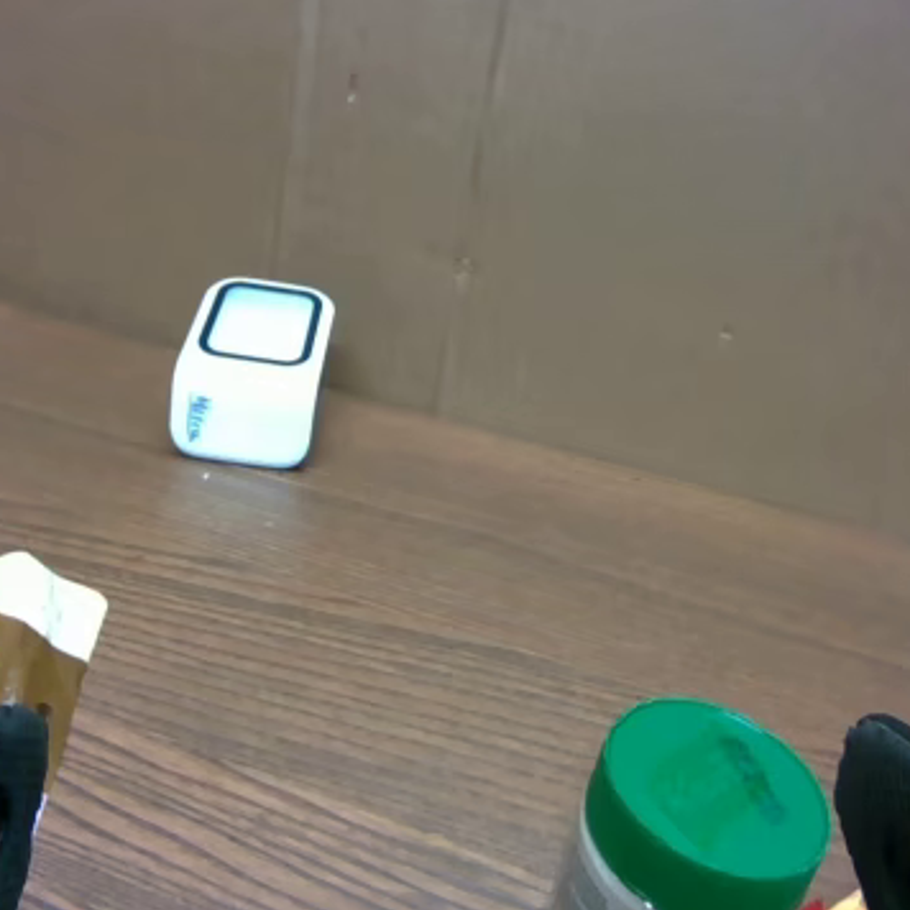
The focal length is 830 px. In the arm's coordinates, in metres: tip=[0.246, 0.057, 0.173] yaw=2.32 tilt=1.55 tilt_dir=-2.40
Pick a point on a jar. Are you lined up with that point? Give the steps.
Jar: at (704, 826)
Spot straight below the gripper: below the picture
Gap right in the picture ~ 0.085 m
Gap up in the picture ~ 0.081 m
Picture right, in the arm's axes = (cos(yaw), sin(yaw)) = (cos(2.32), sin(2.32)) = (-0.681, 0.732)
Picture up, in the arm's axes = (-sin(yaw), cos(yaw)) = (-0.732, -0.681)
Move = gap right * picture right + gap up * picture up = 0.085 * (-0.681, 0.732) + 0.081 * (-0.732, -0.681) = (-0.117, 0.007) m
Goal = tip + move = (0.246, 0.057) + (-0.117, 0.007) = (0.129, 0.064) m
Length of the move = sqrt((-0.117)**2 + 0.007**2) = 0.117 m
Lined up (within 0.02 m)? 0.117 >= 0.02, so no
